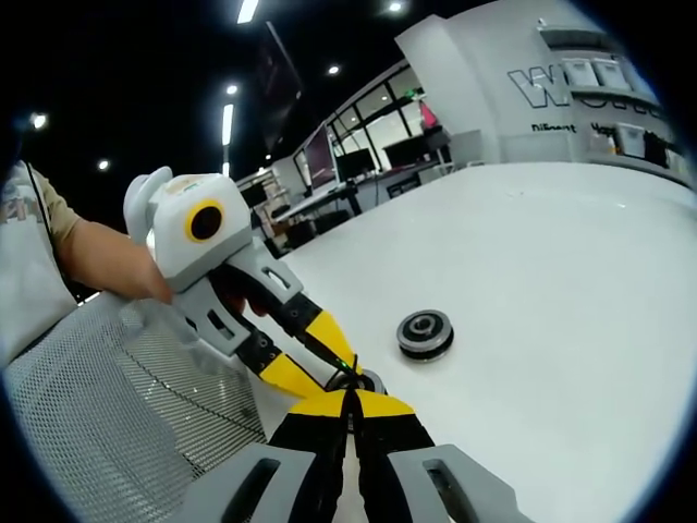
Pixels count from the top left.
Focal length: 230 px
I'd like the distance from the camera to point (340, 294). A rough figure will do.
Roughly 30 cm.

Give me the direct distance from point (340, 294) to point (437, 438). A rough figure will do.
Roughly 22 cm.

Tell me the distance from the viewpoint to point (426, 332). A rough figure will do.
Roughly 15 cm.

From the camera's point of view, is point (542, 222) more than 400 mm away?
No.

